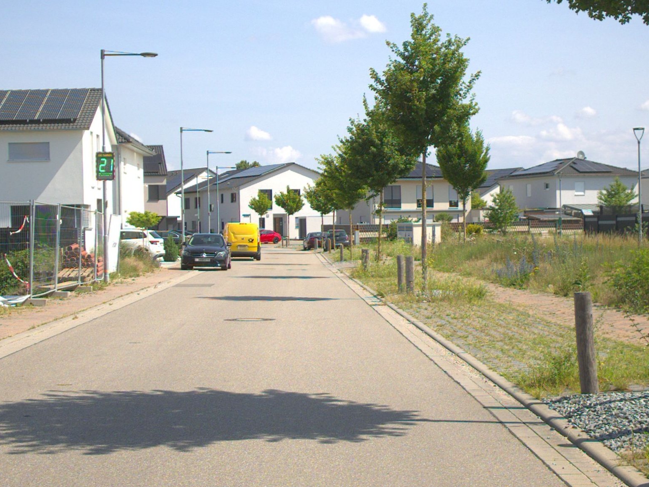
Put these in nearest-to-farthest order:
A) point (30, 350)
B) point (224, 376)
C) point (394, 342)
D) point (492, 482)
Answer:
point (492, 482), point (224, 376), point (30, 350), point (394, 342)

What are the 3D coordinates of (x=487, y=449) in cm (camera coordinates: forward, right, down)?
(952, 108, 135)

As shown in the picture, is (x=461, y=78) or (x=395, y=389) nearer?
(x=395, y=389)

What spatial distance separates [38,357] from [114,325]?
18.1ft

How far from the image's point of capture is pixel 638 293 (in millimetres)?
23947

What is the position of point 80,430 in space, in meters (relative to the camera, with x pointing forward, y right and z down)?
(10.35, -1.75, 1.33)

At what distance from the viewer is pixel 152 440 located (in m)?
9.95

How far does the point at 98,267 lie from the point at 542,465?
29.9 m

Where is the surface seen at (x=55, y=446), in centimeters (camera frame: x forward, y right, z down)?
(982, -184, 137)

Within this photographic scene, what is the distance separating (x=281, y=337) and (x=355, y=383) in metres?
5.91

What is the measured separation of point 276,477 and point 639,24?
14.1 ft

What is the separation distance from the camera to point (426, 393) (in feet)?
41.6

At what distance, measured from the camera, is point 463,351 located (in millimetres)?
17075

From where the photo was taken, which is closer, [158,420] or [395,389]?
[158,420]

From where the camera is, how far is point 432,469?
8842 mm

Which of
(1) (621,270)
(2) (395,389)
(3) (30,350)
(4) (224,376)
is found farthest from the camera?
(1) (621,270)

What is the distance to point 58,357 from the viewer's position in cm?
1619

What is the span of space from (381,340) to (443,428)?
8.37 meters

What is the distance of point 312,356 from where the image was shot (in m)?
16.5

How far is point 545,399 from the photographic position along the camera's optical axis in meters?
11.9

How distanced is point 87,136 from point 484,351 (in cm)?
4245

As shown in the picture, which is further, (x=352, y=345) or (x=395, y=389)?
(x=352, y=345)

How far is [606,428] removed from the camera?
32.7ft
